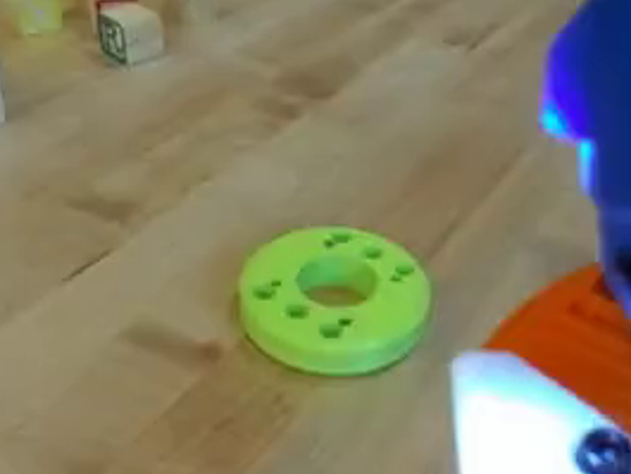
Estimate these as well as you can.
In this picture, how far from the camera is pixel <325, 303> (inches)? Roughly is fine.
Roughly 17 in.
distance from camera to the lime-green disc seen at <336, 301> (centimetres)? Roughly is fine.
Roughly 42 cm.
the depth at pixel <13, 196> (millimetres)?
Close to 479 mm.
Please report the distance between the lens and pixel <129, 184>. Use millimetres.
Approximately 493 mm.
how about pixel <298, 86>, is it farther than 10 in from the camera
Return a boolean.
true
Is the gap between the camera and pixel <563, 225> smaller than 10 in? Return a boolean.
false
